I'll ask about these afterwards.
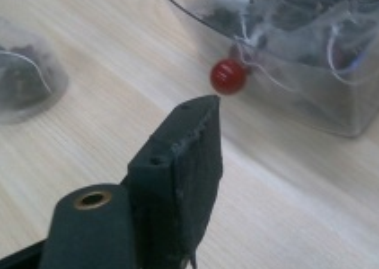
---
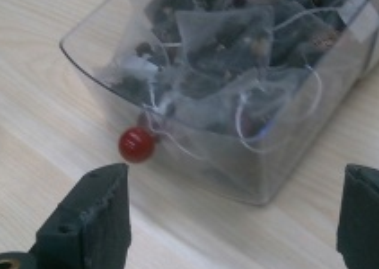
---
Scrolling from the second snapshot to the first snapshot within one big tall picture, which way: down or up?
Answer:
Down.
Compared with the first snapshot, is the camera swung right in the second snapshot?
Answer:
Yes.
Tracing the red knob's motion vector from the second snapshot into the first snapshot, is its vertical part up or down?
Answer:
Up.
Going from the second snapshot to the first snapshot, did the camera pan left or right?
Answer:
Left.
